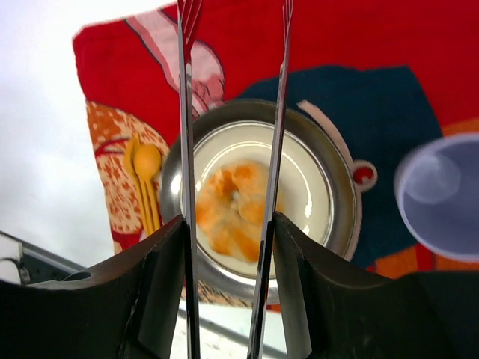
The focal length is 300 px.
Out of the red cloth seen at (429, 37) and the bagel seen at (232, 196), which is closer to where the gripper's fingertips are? The bagel
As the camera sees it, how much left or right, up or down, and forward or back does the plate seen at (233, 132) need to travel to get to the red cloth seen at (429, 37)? Right 17.4cm, up 7.4cm, back 6.6cm
